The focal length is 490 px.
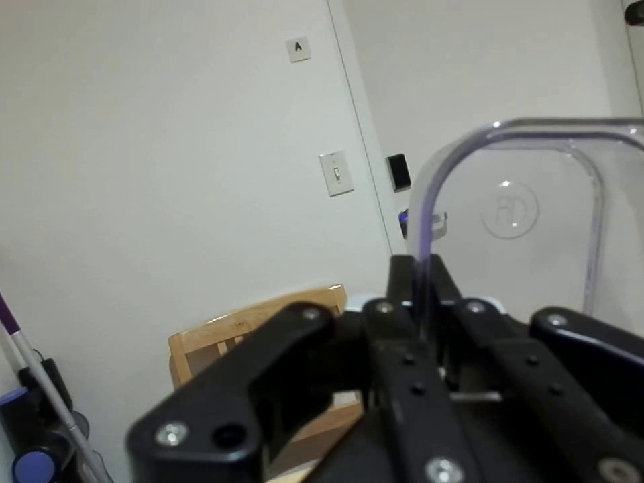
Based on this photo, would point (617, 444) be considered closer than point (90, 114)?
Yes

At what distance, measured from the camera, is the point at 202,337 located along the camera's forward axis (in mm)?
1269

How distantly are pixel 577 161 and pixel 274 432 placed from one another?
14.2 centimetres

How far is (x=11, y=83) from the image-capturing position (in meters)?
1.20

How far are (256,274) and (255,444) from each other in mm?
1246

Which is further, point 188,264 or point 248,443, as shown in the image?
point 188,264

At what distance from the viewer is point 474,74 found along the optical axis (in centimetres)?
148.5

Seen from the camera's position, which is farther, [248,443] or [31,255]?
[31,255]

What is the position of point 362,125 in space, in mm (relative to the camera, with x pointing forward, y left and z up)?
(1343, -111, 316)

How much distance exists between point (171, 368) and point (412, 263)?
124.9 centimetres

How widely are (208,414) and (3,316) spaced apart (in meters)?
1.31

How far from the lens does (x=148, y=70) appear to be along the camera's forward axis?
1.25 metres

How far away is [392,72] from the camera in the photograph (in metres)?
1.44

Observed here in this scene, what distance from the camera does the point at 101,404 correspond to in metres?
1.29

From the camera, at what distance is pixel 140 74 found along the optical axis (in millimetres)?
1246

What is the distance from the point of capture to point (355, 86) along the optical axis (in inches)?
52.39

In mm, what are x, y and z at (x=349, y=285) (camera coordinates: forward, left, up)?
(1362, -77, -122)

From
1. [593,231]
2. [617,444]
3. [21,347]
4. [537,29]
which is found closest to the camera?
[617,444]

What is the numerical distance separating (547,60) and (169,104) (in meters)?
1.14

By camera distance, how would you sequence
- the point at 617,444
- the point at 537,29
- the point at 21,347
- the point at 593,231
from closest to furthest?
the point at 617,444
the point at 593,231
the point at 21,347
the point at 537,29

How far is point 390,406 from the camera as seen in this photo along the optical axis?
8.5 centimetres

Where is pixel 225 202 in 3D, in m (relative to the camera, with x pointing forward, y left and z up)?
(1.301, 0.256, 0.102)

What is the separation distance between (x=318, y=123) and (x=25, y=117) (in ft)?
2.38
